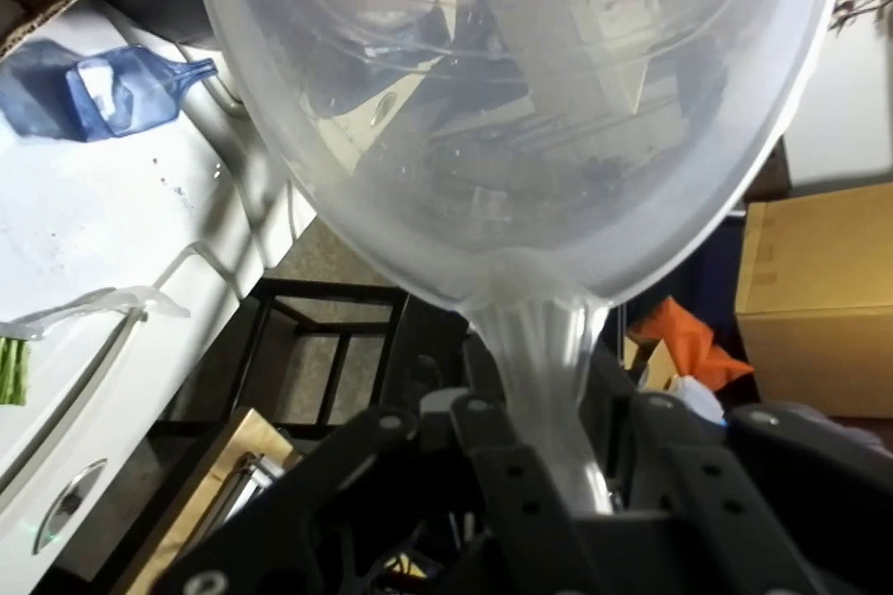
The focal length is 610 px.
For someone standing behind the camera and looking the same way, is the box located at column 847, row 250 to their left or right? Right.
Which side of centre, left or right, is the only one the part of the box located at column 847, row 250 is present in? Right.
